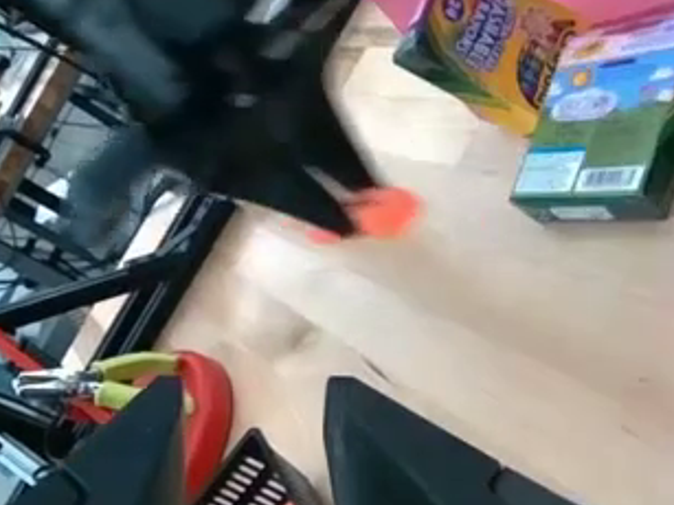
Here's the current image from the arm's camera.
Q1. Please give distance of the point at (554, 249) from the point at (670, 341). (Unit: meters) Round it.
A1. 0.09

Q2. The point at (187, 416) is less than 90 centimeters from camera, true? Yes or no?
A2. Yes.

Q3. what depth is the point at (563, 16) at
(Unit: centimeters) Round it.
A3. 46

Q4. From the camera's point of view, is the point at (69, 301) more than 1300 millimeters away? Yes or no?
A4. No.

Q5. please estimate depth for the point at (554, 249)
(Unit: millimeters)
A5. 422

